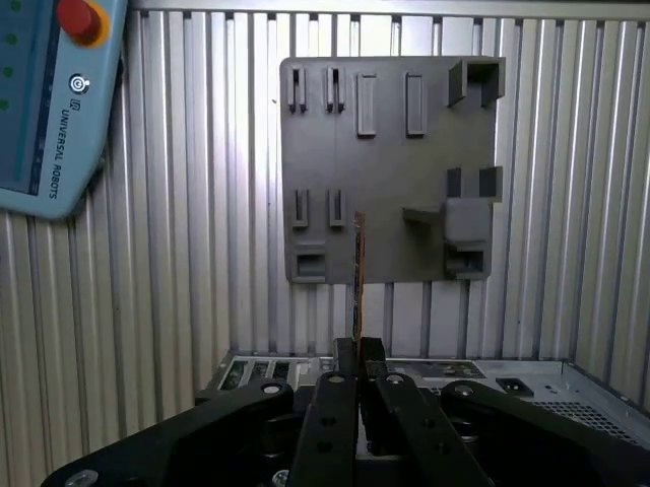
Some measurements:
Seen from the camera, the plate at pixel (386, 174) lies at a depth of 387 millimetres.
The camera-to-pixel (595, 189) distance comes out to 399 millimetres.
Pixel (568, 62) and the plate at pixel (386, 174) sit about 208 millimetres from each other.
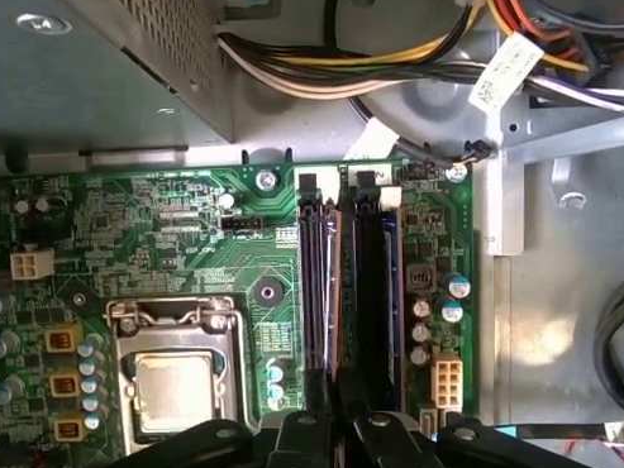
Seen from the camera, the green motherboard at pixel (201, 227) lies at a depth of 193 millimetres.
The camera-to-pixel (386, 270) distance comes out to 174 millimetres.
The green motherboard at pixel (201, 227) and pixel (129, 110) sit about 76 millimetres from each other.
